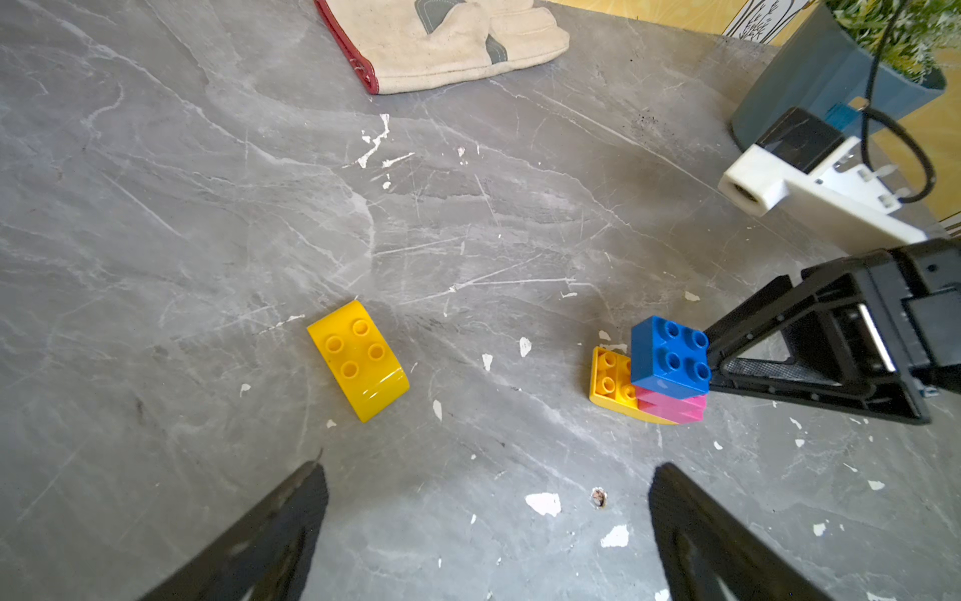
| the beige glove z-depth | 0.320 m |
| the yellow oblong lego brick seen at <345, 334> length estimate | 0.059 m |
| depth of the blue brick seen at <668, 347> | 0.189 m |
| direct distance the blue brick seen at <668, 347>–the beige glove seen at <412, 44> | 0.330 m |
